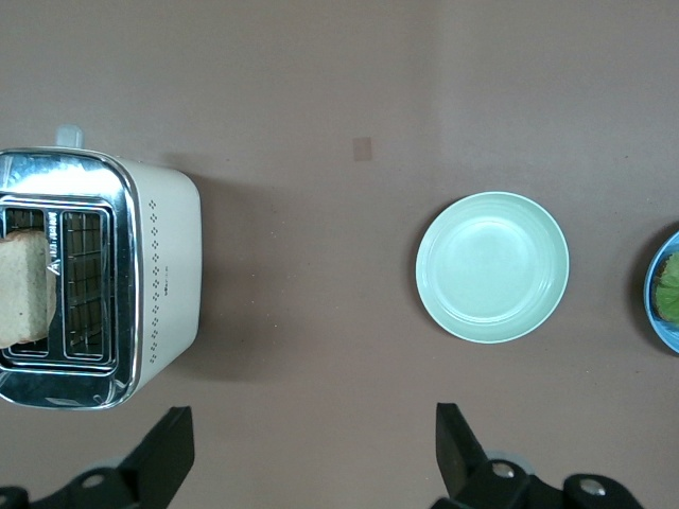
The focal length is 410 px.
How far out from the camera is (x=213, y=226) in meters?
0.552

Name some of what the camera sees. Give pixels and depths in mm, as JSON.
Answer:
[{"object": "toaster", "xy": [160, 287], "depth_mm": 420}]

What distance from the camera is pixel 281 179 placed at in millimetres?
543

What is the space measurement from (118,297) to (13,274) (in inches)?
3.58

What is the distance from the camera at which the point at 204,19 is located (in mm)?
521

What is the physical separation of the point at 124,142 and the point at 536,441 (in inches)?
27.59

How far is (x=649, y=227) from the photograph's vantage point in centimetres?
54.4

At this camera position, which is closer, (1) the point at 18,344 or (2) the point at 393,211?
(1) the point at 18,344

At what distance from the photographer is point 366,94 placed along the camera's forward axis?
0.529 meters

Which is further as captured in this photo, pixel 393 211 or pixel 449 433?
pixel 393 211

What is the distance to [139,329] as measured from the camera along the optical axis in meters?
0.390

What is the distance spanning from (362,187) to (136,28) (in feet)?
1.163

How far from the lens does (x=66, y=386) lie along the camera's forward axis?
38.8cm

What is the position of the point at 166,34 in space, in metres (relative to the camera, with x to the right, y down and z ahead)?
(-0.227, -0.289, 0.523)

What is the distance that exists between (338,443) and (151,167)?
0.440 metres

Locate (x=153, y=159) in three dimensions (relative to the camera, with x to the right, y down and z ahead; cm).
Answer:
(-25.1, -13.2, 54.2)

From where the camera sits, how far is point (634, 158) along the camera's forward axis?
53.4cm

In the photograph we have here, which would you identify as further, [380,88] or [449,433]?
[380,88]
